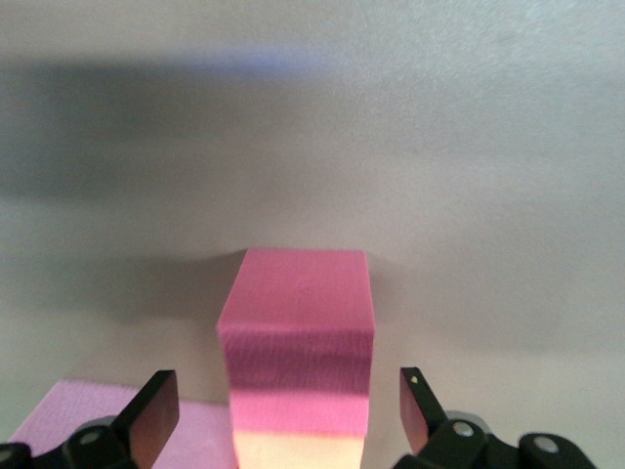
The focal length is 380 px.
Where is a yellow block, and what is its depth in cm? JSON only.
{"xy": [261, 449], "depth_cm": 16.9}
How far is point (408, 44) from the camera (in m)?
0.149
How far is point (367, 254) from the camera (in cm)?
19.0
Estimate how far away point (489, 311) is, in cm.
20.2
